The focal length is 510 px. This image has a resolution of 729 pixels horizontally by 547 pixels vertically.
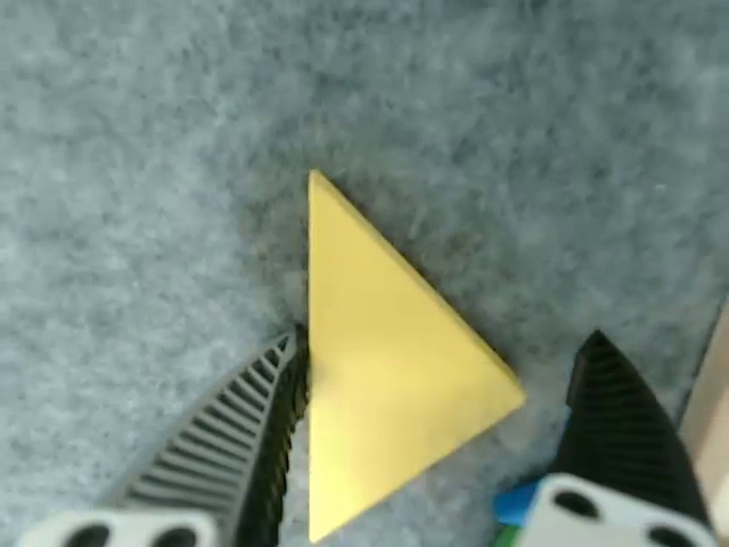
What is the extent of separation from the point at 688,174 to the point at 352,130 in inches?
2.47

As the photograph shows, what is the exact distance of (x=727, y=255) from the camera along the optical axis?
10.3cm

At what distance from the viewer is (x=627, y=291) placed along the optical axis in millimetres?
107

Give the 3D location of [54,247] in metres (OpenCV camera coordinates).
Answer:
(-0.060, -0.006, 0.101)

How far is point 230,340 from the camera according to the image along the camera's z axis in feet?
0.365

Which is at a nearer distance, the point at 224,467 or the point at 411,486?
the point at 224,467

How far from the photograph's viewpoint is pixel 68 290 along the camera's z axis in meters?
0.105

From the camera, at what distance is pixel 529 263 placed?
104mm

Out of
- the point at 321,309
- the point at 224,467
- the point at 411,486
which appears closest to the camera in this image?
the point at 224,467

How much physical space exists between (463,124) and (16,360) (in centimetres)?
10.6

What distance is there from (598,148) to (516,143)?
15mm

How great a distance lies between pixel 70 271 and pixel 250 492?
58mm

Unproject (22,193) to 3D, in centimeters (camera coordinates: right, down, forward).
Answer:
(-6.3, -1.6, 9.5)

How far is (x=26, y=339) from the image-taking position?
0.361 ft

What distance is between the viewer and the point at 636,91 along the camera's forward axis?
89mm

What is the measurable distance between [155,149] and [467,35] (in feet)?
0.188

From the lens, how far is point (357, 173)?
9.5 cm

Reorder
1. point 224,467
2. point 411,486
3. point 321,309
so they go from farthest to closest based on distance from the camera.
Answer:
point 411,486, point 321,309, point 224,467

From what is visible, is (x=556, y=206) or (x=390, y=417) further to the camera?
(x=390, y=417)

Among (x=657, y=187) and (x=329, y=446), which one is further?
(x=329, y=446)

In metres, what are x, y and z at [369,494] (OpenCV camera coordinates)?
(0.001, 0.054, 0.129)

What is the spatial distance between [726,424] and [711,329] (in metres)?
0.028

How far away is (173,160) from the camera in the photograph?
9.3 cm
